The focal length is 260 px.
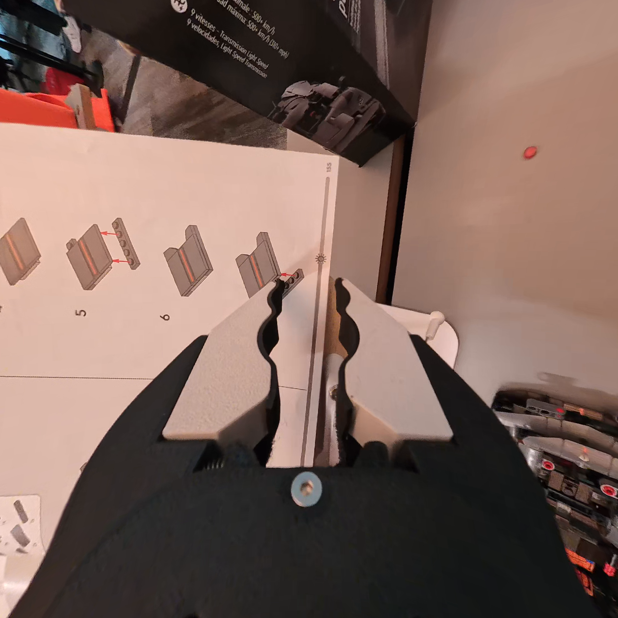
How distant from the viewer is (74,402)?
14.6 cm

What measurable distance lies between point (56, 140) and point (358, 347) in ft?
0.596

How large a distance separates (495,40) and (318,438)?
34.1 centimetres

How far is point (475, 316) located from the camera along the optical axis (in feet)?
0.845

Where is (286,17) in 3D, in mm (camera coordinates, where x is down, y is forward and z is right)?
(-151, 134, -11)

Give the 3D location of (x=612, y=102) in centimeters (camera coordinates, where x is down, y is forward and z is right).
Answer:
(-14.5, 18.3, 21.4)

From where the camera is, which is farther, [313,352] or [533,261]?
[533,261]

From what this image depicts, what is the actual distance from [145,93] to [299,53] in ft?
8.917

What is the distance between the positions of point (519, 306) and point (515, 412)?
0.314ft

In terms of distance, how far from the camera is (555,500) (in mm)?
210

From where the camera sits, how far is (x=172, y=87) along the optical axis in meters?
1.771

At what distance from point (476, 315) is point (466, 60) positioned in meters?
0.229

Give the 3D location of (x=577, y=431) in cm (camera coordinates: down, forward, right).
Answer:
(9.2, 19.5, 20.2)

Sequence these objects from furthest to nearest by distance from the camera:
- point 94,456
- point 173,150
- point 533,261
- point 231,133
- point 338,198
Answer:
point 231,133 > point 338,198 > point 533,261 > point 173,150 > point 94,456

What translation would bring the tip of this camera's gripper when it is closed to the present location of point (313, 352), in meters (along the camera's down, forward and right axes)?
(0.041, 0.003, 0.003)

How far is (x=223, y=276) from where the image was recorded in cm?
14.6

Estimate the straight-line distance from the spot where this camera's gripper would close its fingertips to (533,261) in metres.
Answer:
0.207

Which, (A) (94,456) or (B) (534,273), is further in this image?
(B) (534,273)

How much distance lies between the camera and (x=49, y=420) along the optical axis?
146mm

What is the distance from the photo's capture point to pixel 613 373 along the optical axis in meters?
0.205

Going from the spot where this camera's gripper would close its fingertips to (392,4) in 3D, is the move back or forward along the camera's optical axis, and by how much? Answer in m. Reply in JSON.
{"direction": "forward", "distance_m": 0.033}

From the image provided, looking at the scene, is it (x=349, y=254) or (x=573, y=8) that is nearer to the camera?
(x=573, y=8)

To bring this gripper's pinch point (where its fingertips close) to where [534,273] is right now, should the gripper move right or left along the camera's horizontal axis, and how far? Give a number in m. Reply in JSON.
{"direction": "right", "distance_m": 0.195}

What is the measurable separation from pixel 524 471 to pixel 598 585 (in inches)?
12.13

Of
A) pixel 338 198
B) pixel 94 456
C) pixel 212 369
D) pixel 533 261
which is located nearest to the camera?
pixel 94 456

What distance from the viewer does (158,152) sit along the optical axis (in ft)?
0.452

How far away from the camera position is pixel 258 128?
133.8cm
